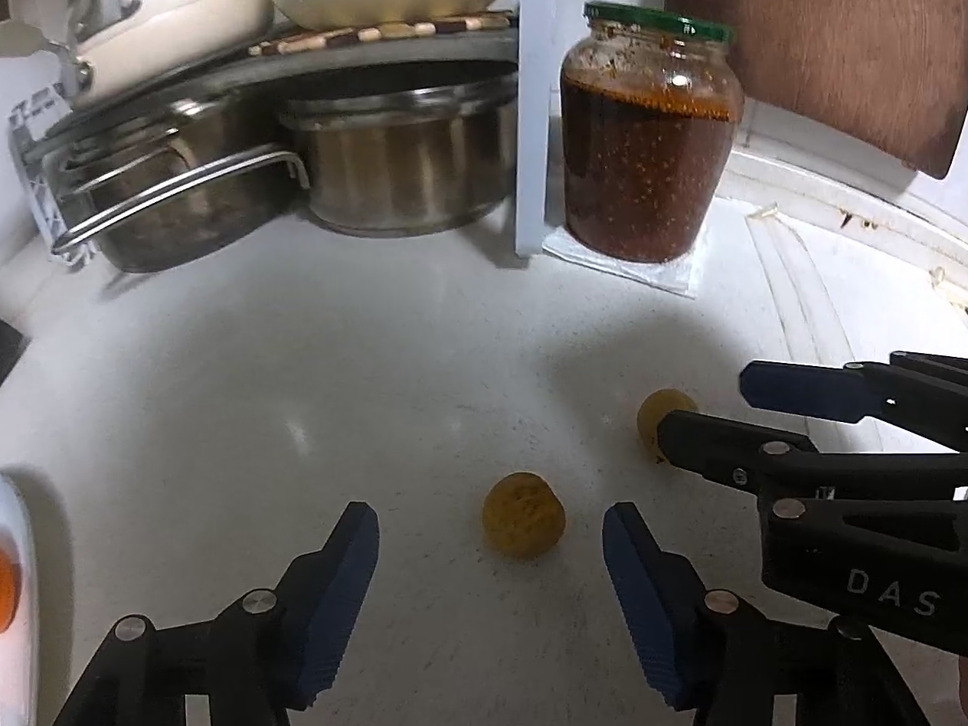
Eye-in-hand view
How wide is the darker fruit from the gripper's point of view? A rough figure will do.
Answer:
approximately 0.03 metres
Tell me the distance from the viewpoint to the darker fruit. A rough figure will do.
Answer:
approximately 0.14 metres
